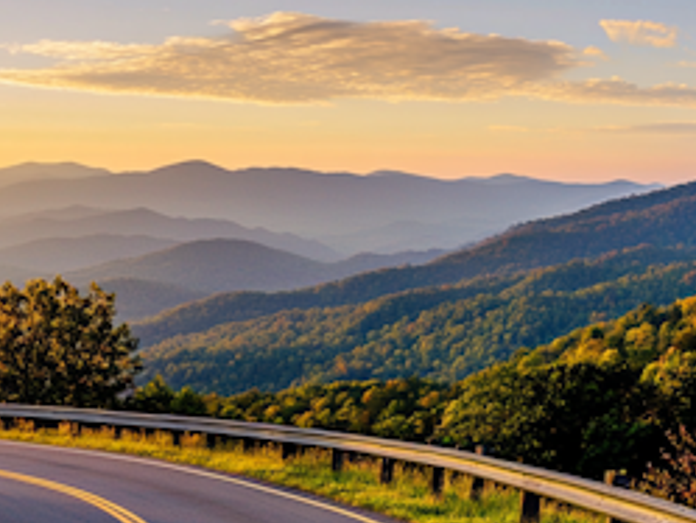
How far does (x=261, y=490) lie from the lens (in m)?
16.6

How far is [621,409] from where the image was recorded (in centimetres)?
2793

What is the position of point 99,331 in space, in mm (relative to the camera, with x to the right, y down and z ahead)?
(-12807, 3612, 47195)

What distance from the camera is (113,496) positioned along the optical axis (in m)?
15.4

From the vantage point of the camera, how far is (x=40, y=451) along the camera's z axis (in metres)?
23.1

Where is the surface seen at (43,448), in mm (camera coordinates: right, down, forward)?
(-7981, 4909, 23875)

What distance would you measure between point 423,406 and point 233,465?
33.1 metres

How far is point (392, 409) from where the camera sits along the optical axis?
51.9 metres

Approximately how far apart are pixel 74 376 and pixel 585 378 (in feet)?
89.4

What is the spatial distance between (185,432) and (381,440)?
25.9 ft

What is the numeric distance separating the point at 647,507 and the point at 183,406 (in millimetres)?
29123

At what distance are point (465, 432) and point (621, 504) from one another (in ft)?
60.4

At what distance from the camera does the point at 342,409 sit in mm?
51706

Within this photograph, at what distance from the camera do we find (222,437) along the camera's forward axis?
23.9 meters

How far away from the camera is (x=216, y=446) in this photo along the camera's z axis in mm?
23339

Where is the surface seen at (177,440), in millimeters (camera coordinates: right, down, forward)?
(-4766, 4971, 25720)

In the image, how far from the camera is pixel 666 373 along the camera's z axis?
3909 cm
